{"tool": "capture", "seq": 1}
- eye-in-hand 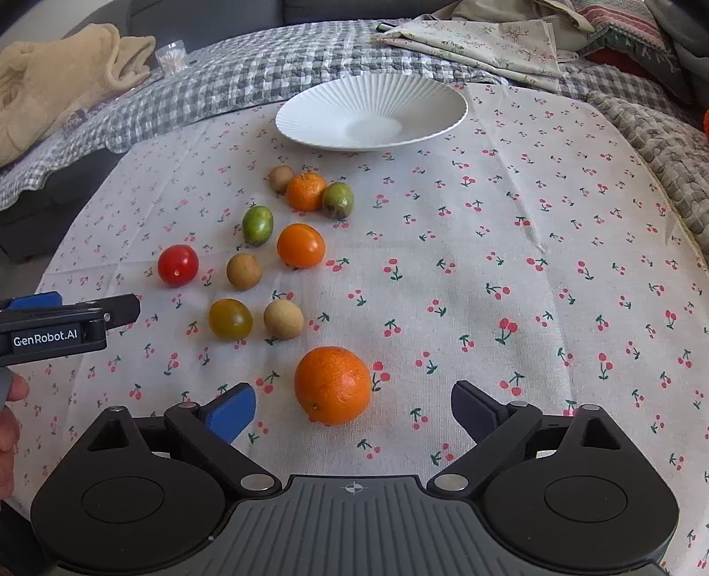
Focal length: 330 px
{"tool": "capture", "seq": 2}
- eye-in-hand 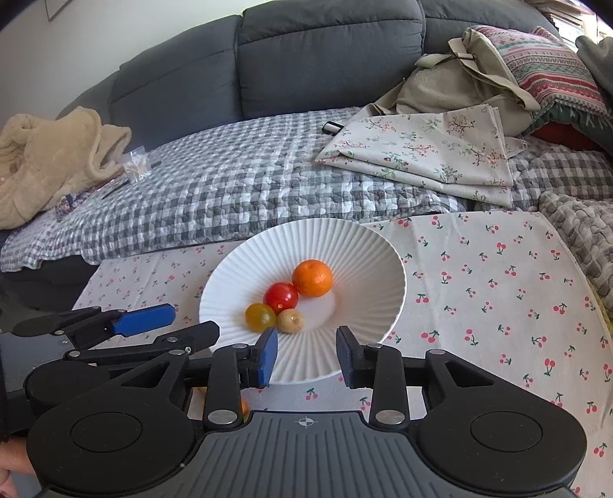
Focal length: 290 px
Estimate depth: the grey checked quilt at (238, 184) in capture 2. About 44.9 cm.
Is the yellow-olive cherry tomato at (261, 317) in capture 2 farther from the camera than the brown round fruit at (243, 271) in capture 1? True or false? True.
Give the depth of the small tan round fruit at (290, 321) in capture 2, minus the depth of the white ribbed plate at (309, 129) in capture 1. -6.0 cm.
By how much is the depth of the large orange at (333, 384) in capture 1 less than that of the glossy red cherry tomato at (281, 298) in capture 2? 12.6 cm.
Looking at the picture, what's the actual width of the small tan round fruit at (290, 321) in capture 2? About 2.7 cm.
